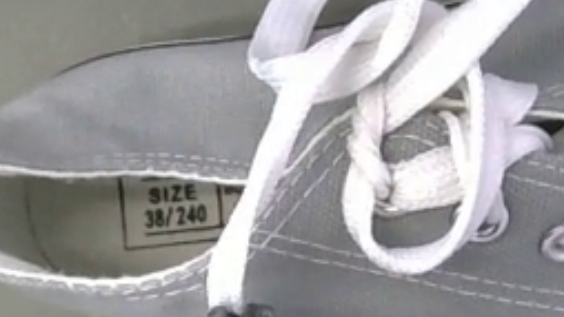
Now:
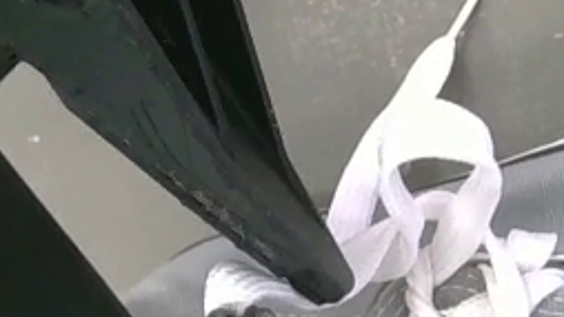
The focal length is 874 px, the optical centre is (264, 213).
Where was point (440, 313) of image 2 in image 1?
[388, 167]
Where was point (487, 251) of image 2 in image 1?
[462, 97]
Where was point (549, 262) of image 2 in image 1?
[525, 118]
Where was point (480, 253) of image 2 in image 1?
[447, 99]
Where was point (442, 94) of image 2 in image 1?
out of view
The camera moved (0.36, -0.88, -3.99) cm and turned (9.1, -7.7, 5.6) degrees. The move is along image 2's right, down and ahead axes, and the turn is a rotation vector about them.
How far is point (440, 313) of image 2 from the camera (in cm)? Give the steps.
Match in image 1: (388, 167)
Lens distortion: small
Without the rotation = (388, 167) rotated by (-9.1, 7.7, -5.6) degrees = (513, 289)
Shift in x = 513 − 440 = 73 px
Pixels from centre = 513 − 264 = 249 px
Depth = (focal length × move right − pixels from centre × move ahead) ÷ shift = (874 × 0.36 − 249 × (-3.99)) ÷ 73 = (314.64 − (-993.51)) ÷ 73 = 1308.15 ÷ 73 = 17.9 cm
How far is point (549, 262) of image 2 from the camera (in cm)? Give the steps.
Match in image 1: (525, 118)
Lens distortion: small
Without the rotation = (525, 118) rotated by (-9.1, 7.7, -5.6) degrees = (652, 224)
Shift in x = 652 − 549 = 103 px
Pixels from centre = 652 − 264 = 388 px
Depth = (focal length × move right − pixels from centre × move ahead) ÷ shift = (874 × 0.36 − 388 × (-3.99)) ÷ 103 = (314.64 − (-1548.12)) ÷ 103 = 1862.76 ÷ 103 = 18.1 cm
